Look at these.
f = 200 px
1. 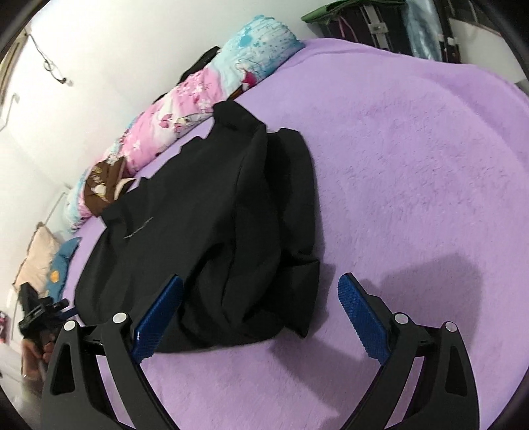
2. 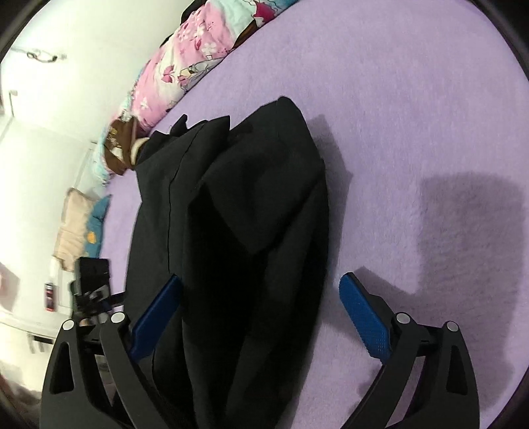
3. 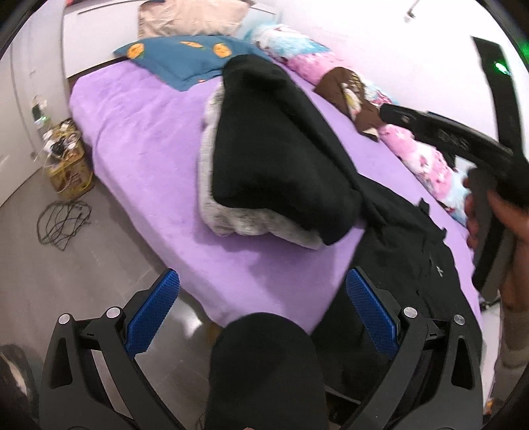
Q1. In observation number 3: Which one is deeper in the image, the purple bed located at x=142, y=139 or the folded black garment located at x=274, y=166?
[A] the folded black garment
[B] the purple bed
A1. [B]

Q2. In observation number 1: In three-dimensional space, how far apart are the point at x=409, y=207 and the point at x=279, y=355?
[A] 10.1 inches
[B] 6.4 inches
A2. [B]

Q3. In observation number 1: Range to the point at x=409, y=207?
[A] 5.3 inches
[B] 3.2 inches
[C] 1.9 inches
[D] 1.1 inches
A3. [A]

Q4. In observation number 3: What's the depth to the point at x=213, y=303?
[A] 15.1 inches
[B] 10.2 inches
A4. [A]

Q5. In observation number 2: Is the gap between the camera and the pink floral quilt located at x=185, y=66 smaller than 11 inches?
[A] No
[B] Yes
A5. [A]

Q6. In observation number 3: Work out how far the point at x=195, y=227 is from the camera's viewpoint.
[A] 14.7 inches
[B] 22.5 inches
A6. [A]

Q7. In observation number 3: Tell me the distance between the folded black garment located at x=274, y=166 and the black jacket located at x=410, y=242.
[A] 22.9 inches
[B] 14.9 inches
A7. [A]

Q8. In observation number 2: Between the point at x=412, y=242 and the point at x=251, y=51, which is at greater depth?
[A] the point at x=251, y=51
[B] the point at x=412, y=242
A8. [A]

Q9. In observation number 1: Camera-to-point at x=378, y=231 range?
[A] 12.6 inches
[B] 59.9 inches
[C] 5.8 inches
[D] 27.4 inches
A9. [C]

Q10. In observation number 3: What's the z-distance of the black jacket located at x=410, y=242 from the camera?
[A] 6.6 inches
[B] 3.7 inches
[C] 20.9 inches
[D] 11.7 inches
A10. [C]

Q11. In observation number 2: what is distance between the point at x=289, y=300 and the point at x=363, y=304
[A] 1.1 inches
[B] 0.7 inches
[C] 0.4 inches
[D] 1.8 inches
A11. [D]

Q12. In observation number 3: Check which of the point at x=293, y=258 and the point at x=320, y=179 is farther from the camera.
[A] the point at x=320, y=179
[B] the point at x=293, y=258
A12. [B]

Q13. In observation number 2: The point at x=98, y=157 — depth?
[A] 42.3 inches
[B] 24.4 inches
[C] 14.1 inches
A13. [A]

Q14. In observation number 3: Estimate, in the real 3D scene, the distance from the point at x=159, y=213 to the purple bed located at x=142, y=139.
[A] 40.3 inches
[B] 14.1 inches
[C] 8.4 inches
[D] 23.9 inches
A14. [C]

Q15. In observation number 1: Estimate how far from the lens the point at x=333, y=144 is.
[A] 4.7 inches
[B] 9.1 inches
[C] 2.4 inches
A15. [B]

